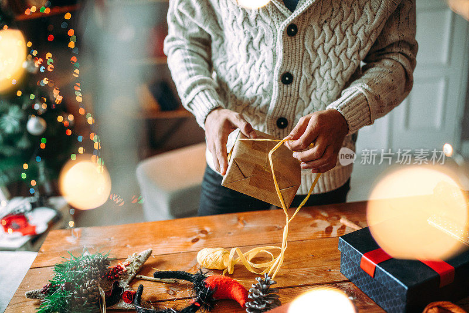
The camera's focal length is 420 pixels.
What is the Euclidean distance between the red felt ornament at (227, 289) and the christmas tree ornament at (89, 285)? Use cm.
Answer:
Roughly 22.5cm.
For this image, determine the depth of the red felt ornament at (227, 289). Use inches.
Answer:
That's 26.8in.
